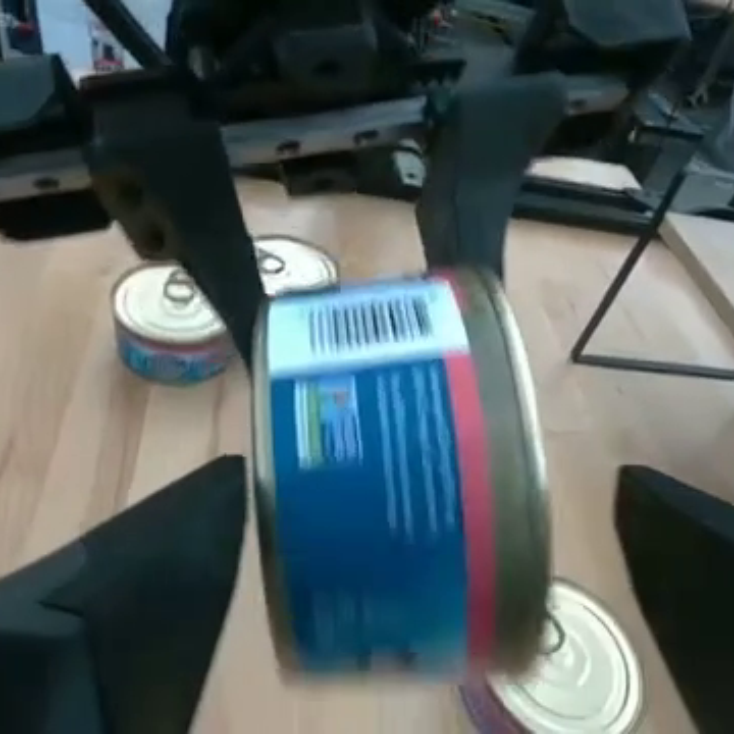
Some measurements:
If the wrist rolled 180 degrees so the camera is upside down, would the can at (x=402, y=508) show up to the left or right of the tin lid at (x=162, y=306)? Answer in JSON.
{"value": "left"}
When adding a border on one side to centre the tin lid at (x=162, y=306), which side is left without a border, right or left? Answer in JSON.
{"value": "right"}
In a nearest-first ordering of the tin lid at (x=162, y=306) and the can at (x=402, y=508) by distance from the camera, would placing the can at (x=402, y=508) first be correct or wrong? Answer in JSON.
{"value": "correct"}
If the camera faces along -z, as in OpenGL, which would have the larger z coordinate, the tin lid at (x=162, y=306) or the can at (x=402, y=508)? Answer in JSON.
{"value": "the can"}
